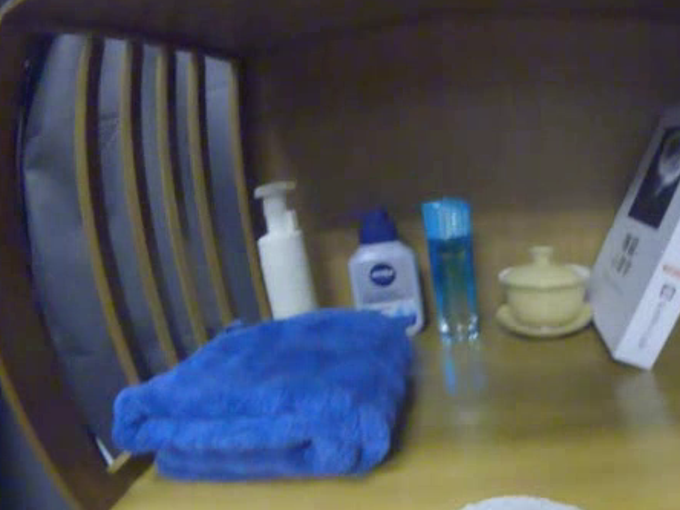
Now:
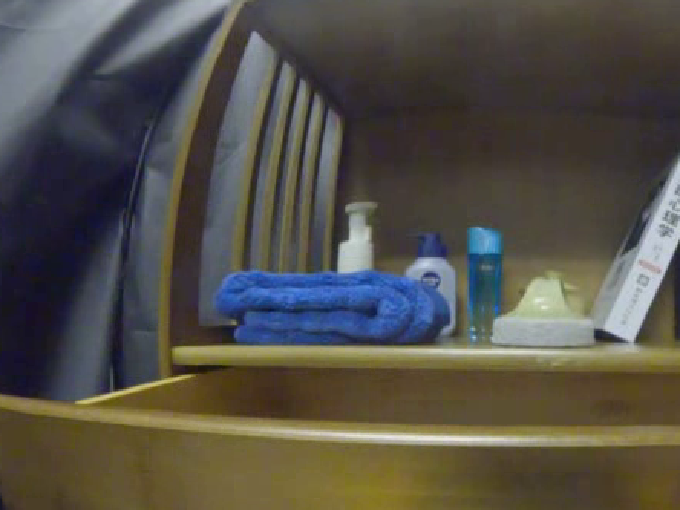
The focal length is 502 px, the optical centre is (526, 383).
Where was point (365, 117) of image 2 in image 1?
[267, 51]
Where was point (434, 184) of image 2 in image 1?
[368, 129]
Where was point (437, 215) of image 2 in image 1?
[378, 172]
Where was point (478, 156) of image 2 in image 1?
[425, 85]
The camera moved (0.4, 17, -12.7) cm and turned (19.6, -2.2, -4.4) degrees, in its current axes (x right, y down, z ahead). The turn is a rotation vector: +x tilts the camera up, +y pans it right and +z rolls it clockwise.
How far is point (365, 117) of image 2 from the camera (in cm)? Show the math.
Same point in image 1: (267, 51)
Lens distortion: too large to triangulate
Estimated depth ≈ 60.2 cm
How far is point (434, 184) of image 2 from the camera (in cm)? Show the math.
Same point in image 1: (368, 129)
Lens distortion: too large to triangulate
Estimated depth ≈ 62.6 cm
